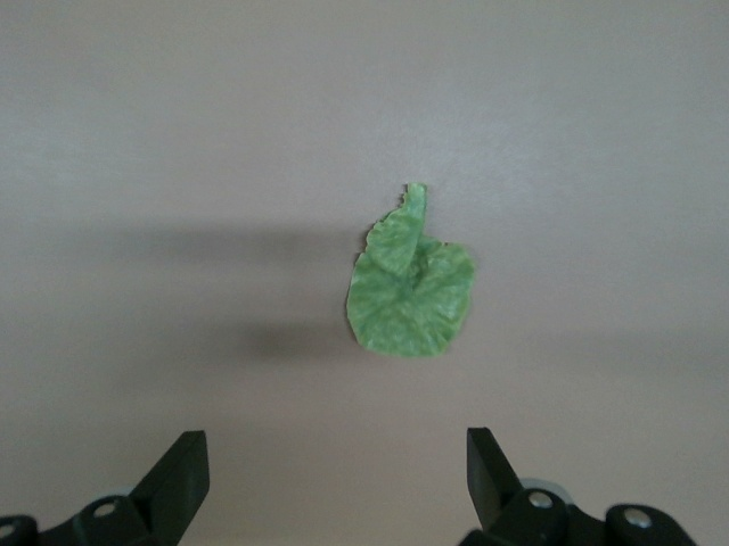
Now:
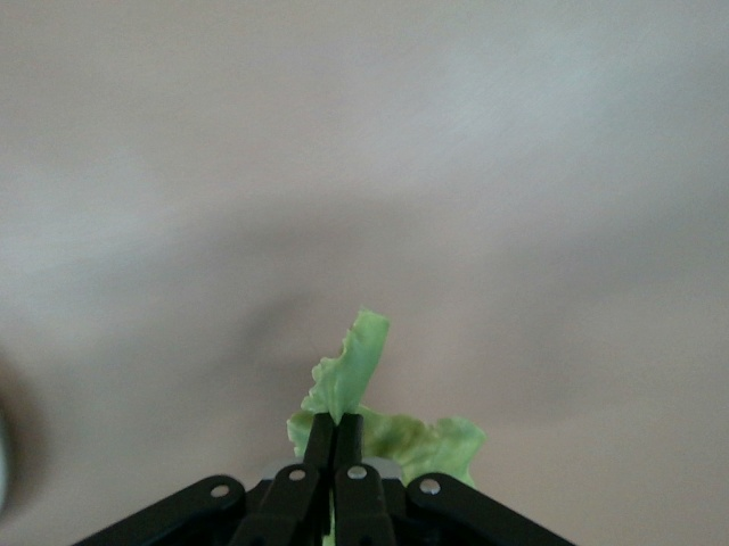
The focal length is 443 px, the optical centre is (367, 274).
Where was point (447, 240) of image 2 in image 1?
[234, 191]
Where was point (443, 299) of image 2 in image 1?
[220, 235]
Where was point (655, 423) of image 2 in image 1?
[355, 387]
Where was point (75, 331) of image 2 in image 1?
out of view
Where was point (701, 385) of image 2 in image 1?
[394, 367]
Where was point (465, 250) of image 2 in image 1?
[245, 203]
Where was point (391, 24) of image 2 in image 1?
[236, 22]
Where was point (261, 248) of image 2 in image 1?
[96, 149]
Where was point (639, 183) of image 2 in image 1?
[382, 197]
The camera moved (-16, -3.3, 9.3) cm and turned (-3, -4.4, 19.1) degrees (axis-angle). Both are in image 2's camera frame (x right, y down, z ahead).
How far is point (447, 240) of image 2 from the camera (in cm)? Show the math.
Match in image 1: (234, 191)
Lens distortion: small
Corrected for the turn = (234, 191) rotated by (3, 4.4, -19.1) degrees = (246, 211)
Shift in x = 246 - 447 = -201 px
Pixels from centre = 246 - 367 = -121 px
Depth = (focal length * move right - pixels from centre * move ahead) / shift = (443 * (-16) - (-121) * 9.3) / (-201) = (-7088 - (-1125.3)) / (-201) = -5962.7 / (-201) = 29.7 cm
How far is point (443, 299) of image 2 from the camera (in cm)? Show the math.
Match in image 1: (220, 235)
Lens distortion: small
Corrected for the turn = (220, 235) rotated by (3, 4.4, -19.1) degrees = (248, 257)
Shift in x = 248 - 443 = -195 px
Pixels from centre = 248 - 367 = -119 px
Depth = (focal length * move right - pixels from centre * move ahead) / shift = (443 * (-16) - (-119) * 9.3) / (-195) = (-7088 - (-1106.7)) / (-195) = -5981.3 / (-195) = 30.7 cm
